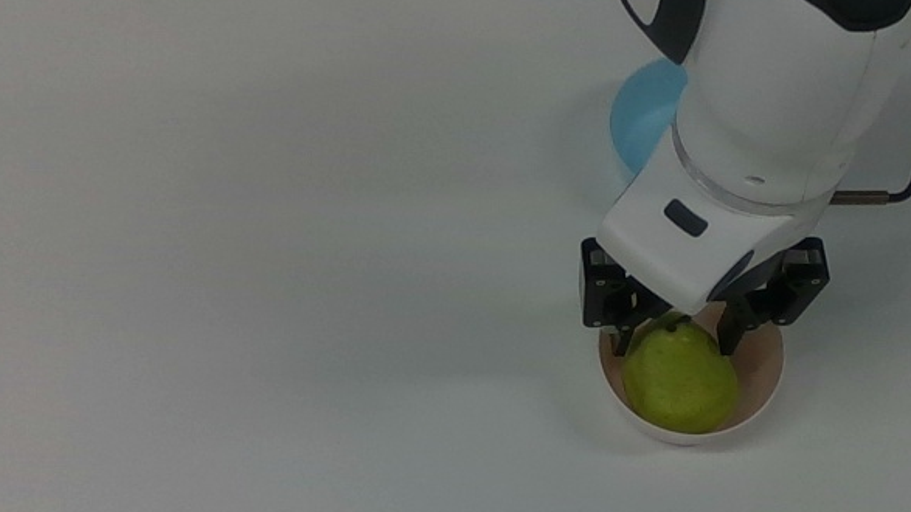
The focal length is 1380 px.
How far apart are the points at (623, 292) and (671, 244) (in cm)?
16.7
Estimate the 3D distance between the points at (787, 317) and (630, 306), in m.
0.093
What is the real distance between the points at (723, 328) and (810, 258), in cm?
9.4
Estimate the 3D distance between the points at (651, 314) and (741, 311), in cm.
5.2
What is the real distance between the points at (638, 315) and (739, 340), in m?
0.090
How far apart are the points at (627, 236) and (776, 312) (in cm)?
19.0
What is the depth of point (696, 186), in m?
0.657
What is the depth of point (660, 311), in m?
0.788
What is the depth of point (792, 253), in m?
0.780
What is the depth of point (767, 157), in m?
0.615
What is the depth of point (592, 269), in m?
0.763
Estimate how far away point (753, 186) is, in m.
0.635
